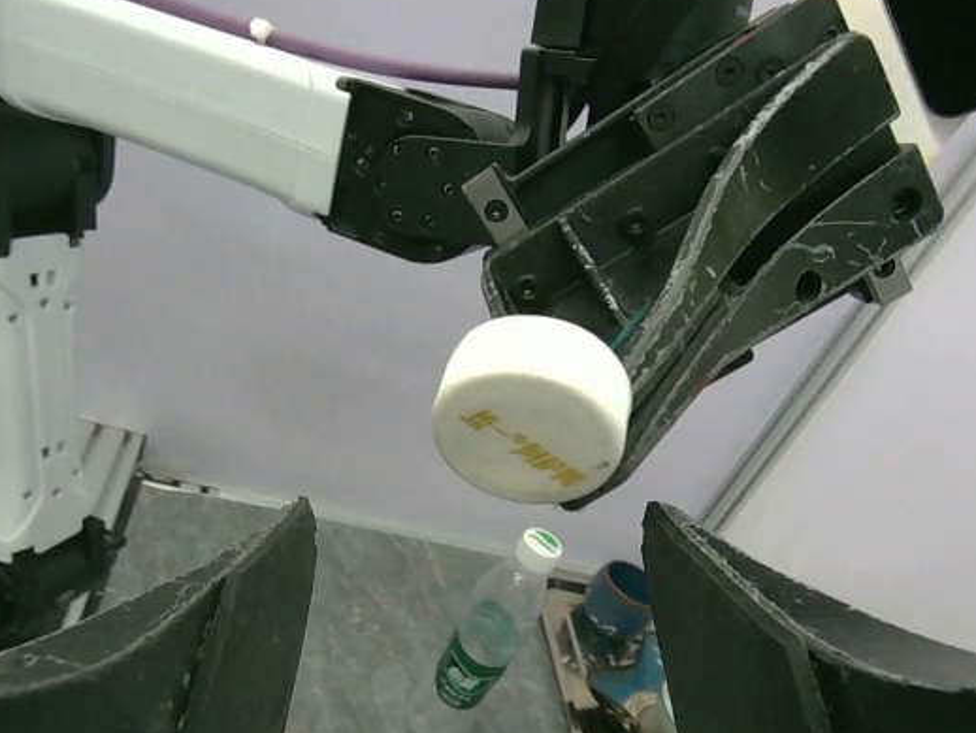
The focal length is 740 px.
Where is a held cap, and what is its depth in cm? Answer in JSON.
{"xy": [534, 423], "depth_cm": 10.5}
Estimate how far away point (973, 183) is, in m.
0.77
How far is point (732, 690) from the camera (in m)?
0.10
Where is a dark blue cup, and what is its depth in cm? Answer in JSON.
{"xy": [628, 596], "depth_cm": 87.0}
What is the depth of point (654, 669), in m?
0.79
